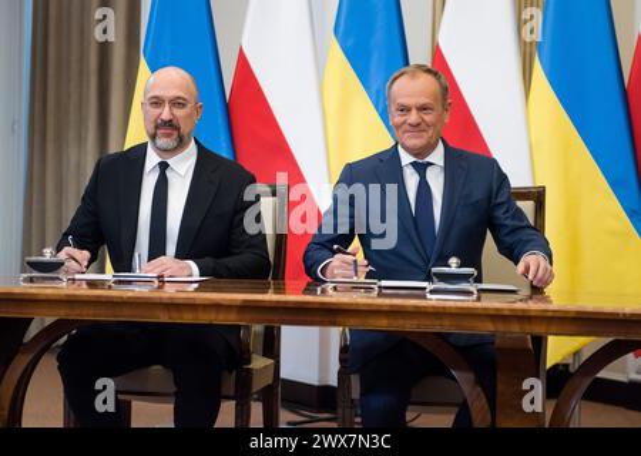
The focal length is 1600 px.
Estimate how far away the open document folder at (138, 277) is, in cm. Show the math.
Opposite edges: (67, 277), (210, 278)
Actual size ≈ 33.9 cm
Size in pixels = √((210 - 67)² + (278 - 277)²) = 143 px
Depth = focal length × actual size / size in pixels = 1600 × 33.9 / 143 = 379.3 cm
